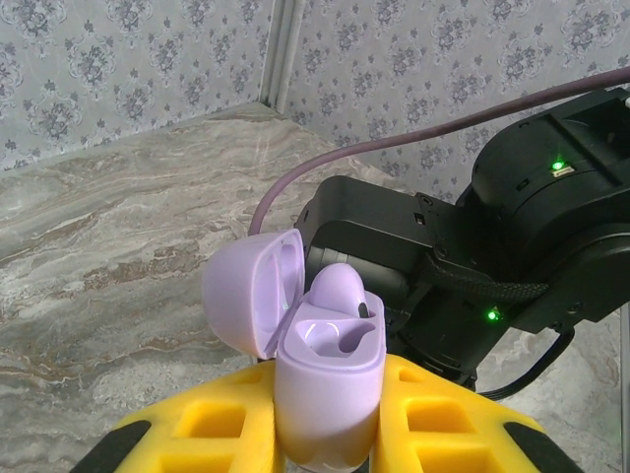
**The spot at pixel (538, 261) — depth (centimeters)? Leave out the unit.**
15.1

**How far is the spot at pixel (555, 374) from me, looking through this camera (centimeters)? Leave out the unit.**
43.1

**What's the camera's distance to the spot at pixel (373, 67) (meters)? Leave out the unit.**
0.686

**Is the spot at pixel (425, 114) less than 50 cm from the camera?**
no

